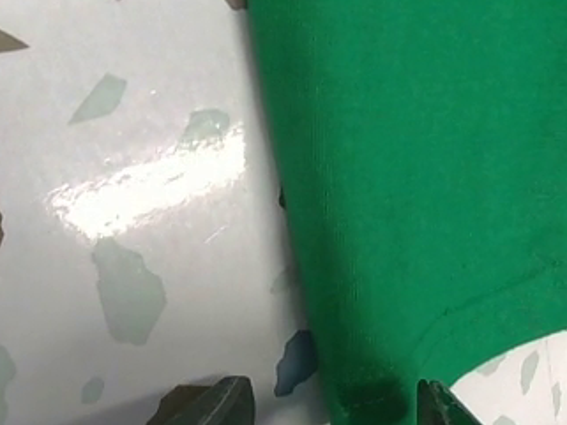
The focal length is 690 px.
- How far from the camera would you say the spot at pixel (401, 279) is?
- 6 inches, roughly.
- Now find how far the spot at pixel (325, 342) is from the spot at pixel (401, 279).
- The distance is about 1 inch.
- Tell me the distance from the camera to the spot at pixel (357, 286).
- I'd estimate 6 inches.
- How far into the scene is the spot at pixel (158, 284), counting from the camera?
- Close to 5 inches.
